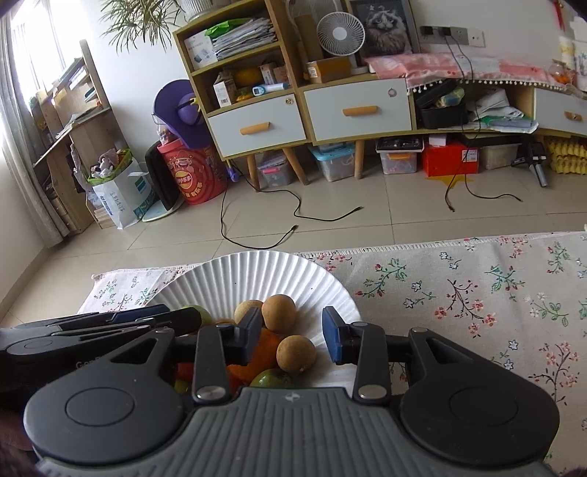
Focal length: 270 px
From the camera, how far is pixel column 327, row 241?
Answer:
around 32.0in
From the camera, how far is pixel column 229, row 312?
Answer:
around 9.0in
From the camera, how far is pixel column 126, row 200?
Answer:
around 49.8in
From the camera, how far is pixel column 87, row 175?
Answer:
around 48.3in
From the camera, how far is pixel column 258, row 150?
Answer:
around 39.6in
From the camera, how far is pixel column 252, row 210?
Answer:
around 41.9in
